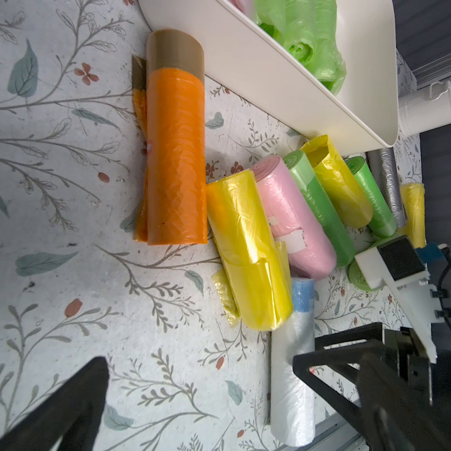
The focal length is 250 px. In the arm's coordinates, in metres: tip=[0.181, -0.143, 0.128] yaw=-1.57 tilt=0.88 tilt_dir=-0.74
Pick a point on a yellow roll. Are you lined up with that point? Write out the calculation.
Yellow roll: pixel (255, 264)
Going straight down, the gripper lands at: (129, 317)
Offset right in the picture ≈ 0.083 m
Offset up in the picture ≈ 0.035 m
Picture right, in the arm's axes = (cos(yaw), sin(yaw)) = (cos(-1.57), sin(-1.57)) = (0.001, -1.000)
Picture up, in the arm's axes = (-sin(yaw), cos(yaw)) = (1.000, 0.001)
Move = offset right × picture right + offset up × picture up = 0.083 × (0.001, -1.000) + 0.035 × (1.000, 0.001) = (0.035, -0.083) m
New position = tip + move = (0.181, -0.143) + (0.035, -0.083) = (0.216, -0.226) m
Length of the move = √(0.035² + (-0.083)²) = 0.090 m
Lined up (within 0.02 m)? 0.090 ≥ 0.02, so no
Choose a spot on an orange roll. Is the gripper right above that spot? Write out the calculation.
Orange roll: pixel (175, 53)
Going straight down, the gripper lands at: (129, 317)
Offset right in the picture ≈ 0.009 m
Offset up in the picture ≈ 0.175 m
Picture right, in the arm's axes = (cos(yaw), sin(yaw)) = (cos(-1.57), sin(-1.57)) = (0.001, -1.000)
Picture up, in the arm's axes = (-sin(yaw), cos(yaw)) = (1.000, 0.001)
Move = offset right × picture right + offset up × picture up = 0.009 × (0.001, -1.000) + 0.175 × (1.000, 0.001) = (0.175, -0.009) m
New position = tip + move = (0.181, -0.143) + (0.175, -0.009) = (0.356, -0.152) m
Length of the move = √(0.175² + (-0.009)²) = 0.175 m
Lined up (within 0.02 m)? 0.175 ≥ 0.02, so no
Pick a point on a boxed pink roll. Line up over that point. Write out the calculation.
Boxed pink roll: pixel (295, 226)
Going straight down, the gripper lands at: (129, 317)
Offset right in the picture ≈ 0.139 m
Offset up in the picture ≈ 0.069 m
Picture right, in the arm's axes = (cos(yaw), sin(yaw)) = (cos(-1.57), sin(-1.57)) = (0.001, -1.000)
Picture up, in the arm's axes = (-sin(yaw), cos(yaw)) = (1.000, 0.001)
Move = offset right × picture right + offset up × picture up = 0.139 × (0.001, -1.000) + 0.069 × (1.000, 0.001) = (0.069, -0.139) m
New position = tip + move = (0.181, -0.143) + (0.069, -0.139) = (0.250, -0.282) m
Length of the move = √(0.069² + (-0.139)²) = 0.155 m
Already lined up (within 0.02 m)? 0.155 ≥ 0.02, so no
